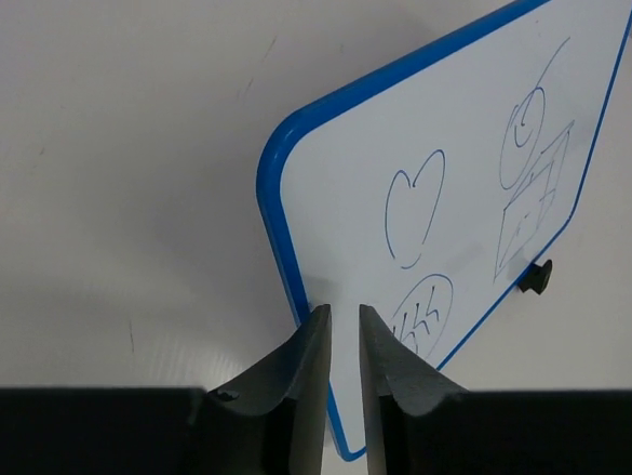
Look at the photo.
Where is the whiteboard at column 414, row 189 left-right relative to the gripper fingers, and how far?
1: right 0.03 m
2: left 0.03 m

1

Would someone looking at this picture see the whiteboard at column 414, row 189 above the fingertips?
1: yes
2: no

1

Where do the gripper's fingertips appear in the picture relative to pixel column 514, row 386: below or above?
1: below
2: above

2

